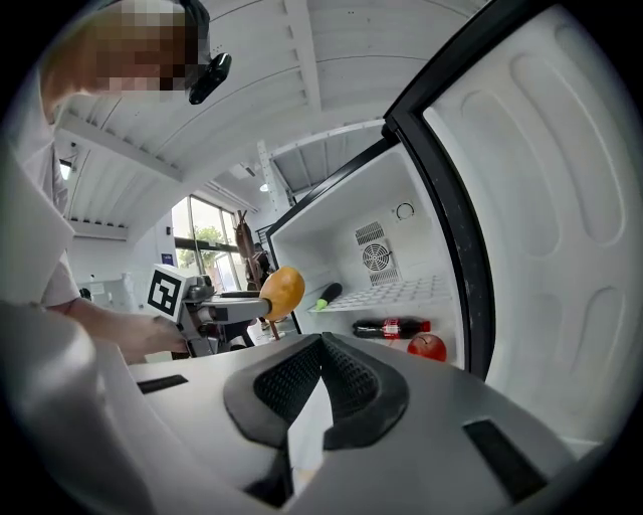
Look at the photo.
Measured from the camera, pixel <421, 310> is 14.0 inches away.
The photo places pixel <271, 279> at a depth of 9.1 inches.
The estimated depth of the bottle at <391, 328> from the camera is 15.1 inches.
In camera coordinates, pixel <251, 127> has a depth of 51.4 inches.
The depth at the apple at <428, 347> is 9.0 inches.
